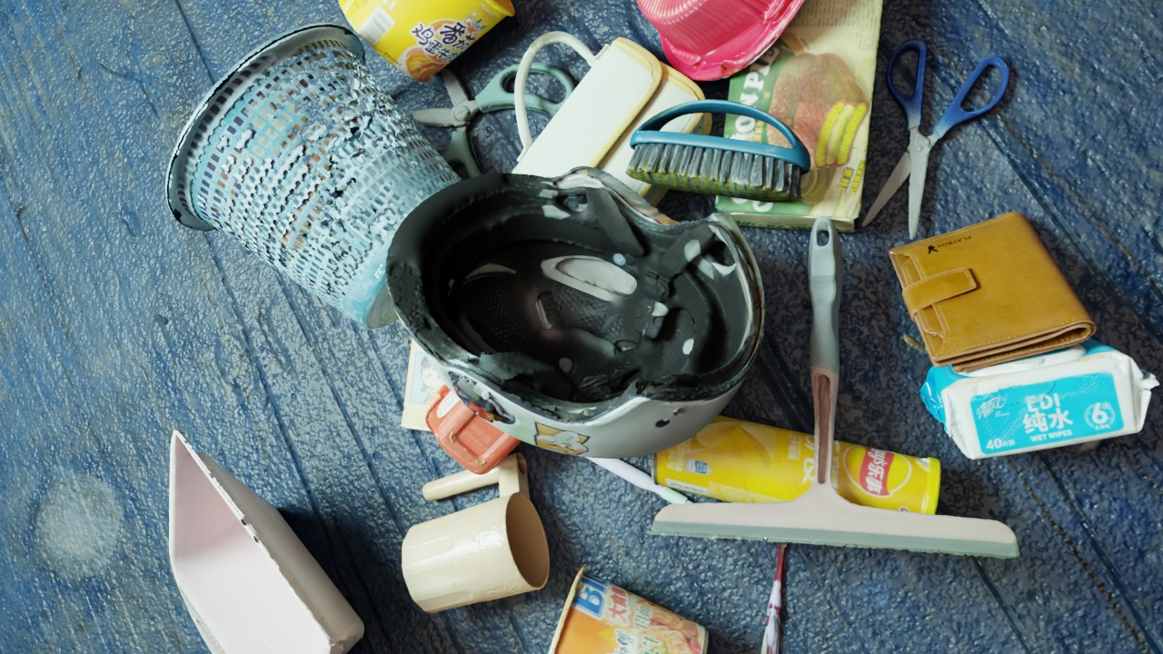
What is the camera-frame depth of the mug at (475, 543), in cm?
73.7
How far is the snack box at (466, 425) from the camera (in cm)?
72.3
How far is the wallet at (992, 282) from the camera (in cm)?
62.3
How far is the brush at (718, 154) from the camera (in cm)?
64.6
